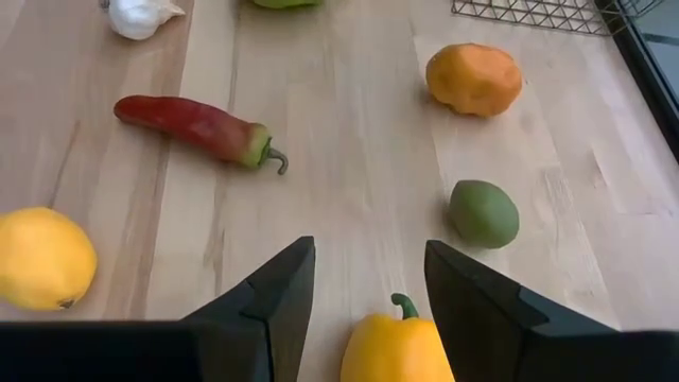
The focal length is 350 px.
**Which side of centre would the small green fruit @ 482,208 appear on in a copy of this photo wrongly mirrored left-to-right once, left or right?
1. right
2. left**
2

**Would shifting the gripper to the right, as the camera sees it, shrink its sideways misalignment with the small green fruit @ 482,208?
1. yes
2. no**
1

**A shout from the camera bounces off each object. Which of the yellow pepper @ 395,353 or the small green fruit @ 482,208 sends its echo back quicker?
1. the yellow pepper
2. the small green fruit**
1

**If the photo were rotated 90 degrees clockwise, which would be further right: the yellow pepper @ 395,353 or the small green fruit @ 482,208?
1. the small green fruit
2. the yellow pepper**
1

